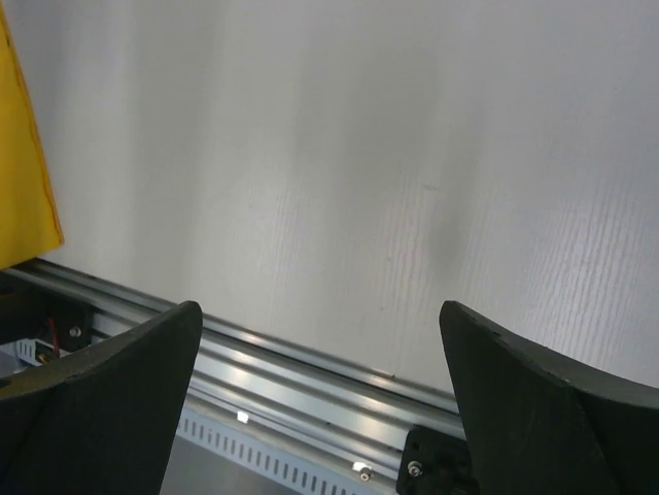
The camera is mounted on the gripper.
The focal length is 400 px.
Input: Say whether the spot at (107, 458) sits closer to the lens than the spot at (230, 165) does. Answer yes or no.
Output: yes
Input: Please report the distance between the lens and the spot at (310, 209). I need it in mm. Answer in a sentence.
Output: The spot at (310, 209) is at a depth of 382mm.
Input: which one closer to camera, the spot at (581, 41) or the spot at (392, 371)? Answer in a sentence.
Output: Between the spot at (581, 41) and the spot at (392, 371), the lens is nearest to the spot at (581, 41).
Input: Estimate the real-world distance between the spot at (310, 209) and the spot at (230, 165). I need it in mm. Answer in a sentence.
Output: The vector from the spot at (310, 209) to the spot at (230, 165) has a length of 100mm.
